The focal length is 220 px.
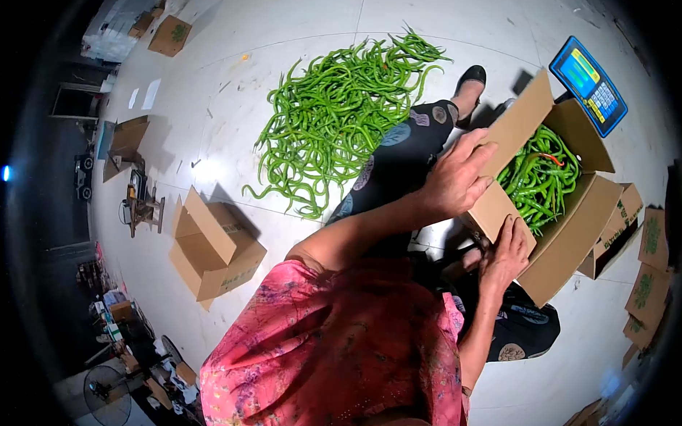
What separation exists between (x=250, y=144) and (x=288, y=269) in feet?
2.579

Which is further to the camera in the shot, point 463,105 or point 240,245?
point 240,245

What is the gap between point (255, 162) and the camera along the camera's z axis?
0.896 metres

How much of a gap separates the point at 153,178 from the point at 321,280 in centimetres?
172.5

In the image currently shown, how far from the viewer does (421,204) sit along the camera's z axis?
11.31 inches

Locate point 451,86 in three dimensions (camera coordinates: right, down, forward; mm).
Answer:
(402, -465, 649)

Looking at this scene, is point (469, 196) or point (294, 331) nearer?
point (294, 331)

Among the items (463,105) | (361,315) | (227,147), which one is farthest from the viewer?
(227,147)

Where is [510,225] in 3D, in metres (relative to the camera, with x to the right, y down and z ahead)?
(0.327, 0.024, 0.340)

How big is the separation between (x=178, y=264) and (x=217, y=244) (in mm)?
347

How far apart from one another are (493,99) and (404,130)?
0.638 meters

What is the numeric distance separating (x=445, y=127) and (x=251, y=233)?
2.736 feet

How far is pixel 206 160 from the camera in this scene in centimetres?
100.9

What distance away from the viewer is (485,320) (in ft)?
1.007

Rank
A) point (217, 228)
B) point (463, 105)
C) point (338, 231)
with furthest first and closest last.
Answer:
point (217, 228)
point (463, 105)
point (338, 231)

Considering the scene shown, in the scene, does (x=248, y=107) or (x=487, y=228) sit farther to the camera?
(x=248, y=107)

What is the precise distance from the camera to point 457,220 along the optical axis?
0.696 metres

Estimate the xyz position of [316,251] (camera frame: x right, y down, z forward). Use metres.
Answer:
(-0.038, 0.059, 0.336)

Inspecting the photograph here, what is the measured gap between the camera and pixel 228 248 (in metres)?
0.672

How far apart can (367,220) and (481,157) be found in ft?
0.610

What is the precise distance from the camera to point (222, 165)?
38.15 inches

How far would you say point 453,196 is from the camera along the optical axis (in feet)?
0.860

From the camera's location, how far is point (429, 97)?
0.670 m
